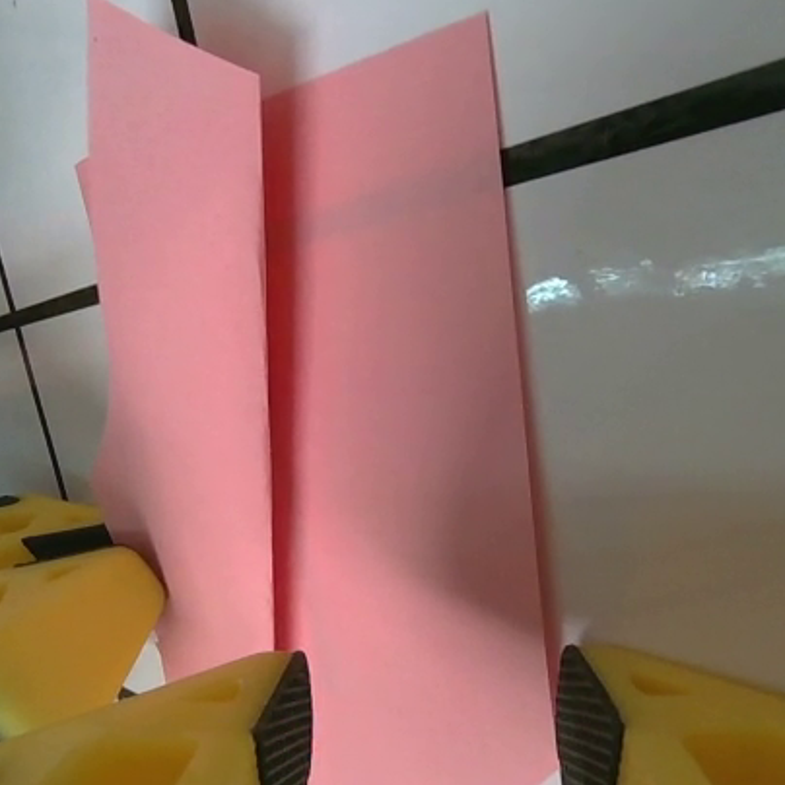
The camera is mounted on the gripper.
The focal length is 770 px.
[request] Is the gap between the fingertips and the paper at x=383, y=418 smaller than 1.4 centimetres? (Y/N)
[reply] N
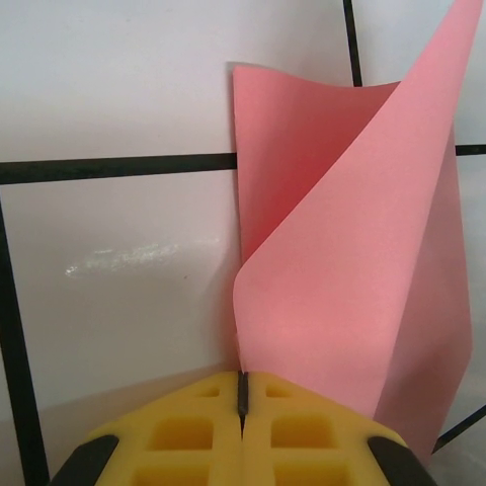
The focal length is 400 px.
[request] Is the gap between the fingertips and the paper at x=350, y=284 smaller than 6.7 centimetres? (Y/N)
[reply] Y
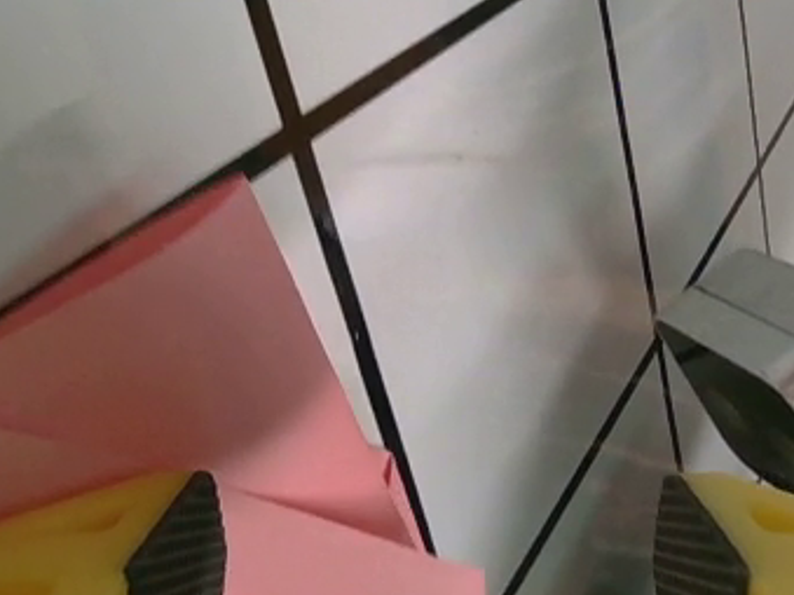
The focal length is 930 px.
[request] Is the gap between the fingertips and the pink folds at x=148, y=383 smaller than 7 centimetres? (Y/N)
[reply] Y
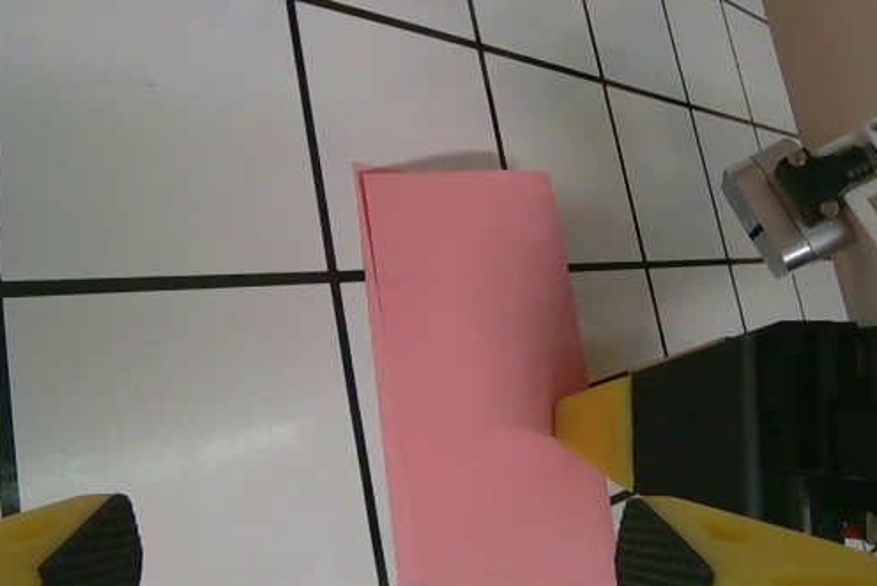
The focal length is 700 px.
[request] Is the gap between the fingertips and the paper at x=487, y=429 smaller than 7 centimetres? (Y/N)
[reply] N
